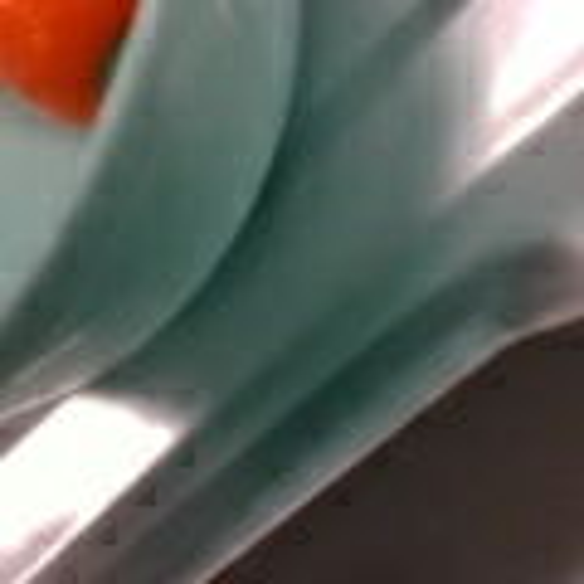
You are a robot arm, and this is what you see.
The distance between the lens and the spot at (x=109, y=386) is 11.5 centimeters.
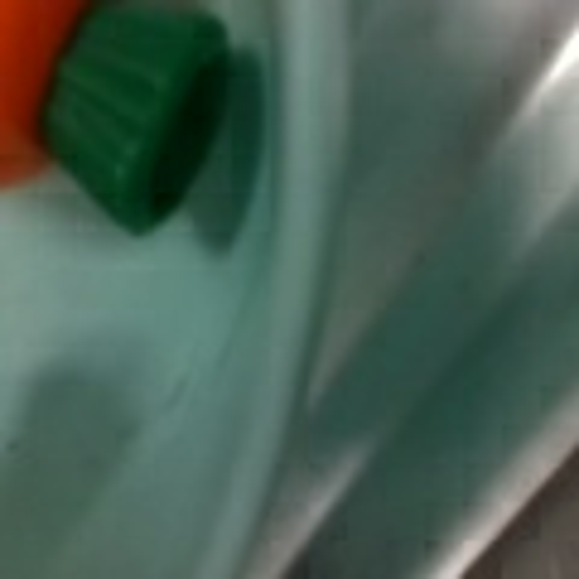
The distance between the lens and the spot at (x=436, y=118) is 7.6 centimeters.
